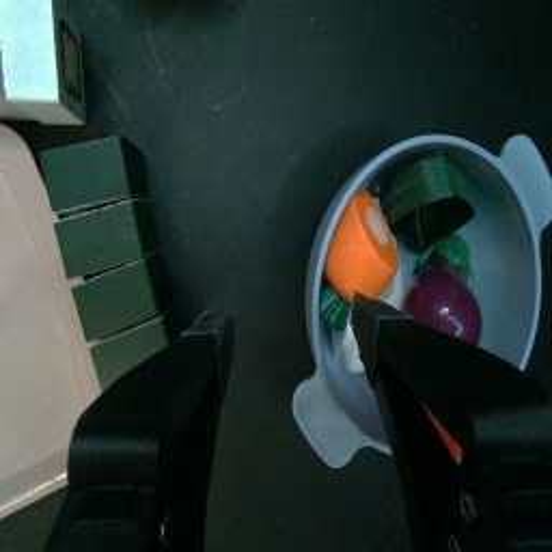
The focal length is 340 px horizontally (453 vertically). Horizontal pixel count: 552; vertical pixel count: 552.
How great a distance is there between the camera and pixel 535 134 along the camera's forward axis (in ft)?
0.99

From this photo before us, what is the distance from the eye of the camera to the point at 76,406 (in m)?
0.26

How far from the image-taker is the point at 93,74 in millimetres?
250

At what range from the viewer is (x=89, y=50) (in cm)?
24.8

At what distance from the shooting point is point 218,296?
27.5 cm
